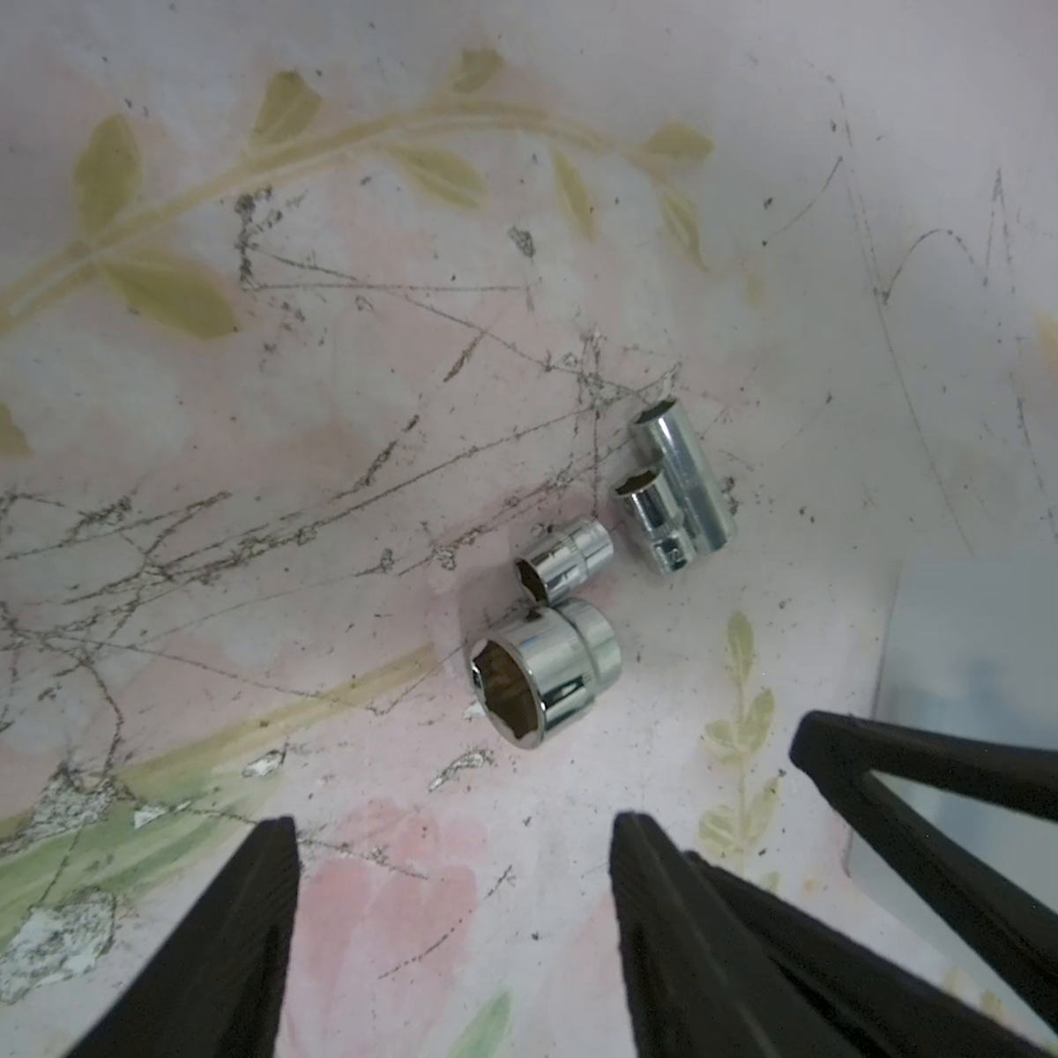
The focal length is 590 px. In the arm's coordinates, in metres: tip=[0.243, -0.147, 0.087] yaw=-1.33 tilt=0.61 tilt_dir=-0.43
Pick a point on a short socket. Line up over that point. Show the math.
Short socket: at (568, 556)
Where the gripper would land: (346, 713)
Gap right in the image ~ 0.060 m
Gap up in the image ~ 0.039 m
Image right, in the arm's axes = (cos(yaw), sin(yaw)) = (cos(-1.33), sin(-1.33)) = (0.238, -0.971)
Image up, in the arm's axes = (-sin(yaw), cos(yaw)) = (0.971, 0.238)
Move = gap right * image right + gap up * image up = 0.060 * (0.238, -0.971) + 0.039 * (0.971, 0.238) = (0.052, -0.049) m
New position = tip + move = (0.243, -0.147) + (0.052, -0.049) = (0.295, -0.196) m
Length of the move = sqrt(0.052**2 + (-0.049)**2) = 0.071 m
Lined up already (within 0.02 m)? 0.071 >= 0.02, so no
